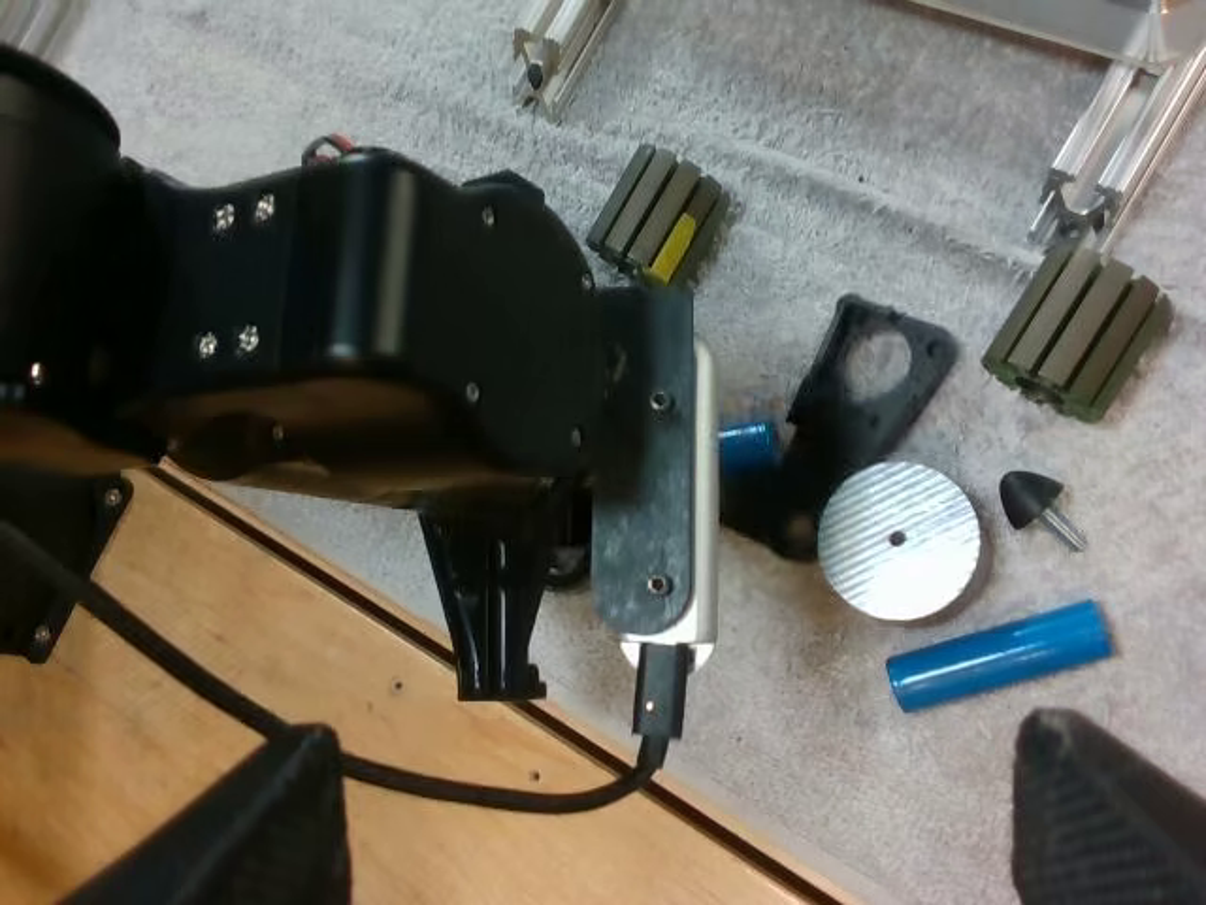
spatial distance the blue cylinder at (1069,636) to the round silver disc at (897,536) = 5.7 cm
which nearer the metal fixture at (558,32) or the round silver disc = the round silver disc
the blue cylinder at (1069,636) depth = 34.6 cm
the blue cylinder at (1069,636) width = 1.8 cm
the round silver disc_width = 4.9 cm
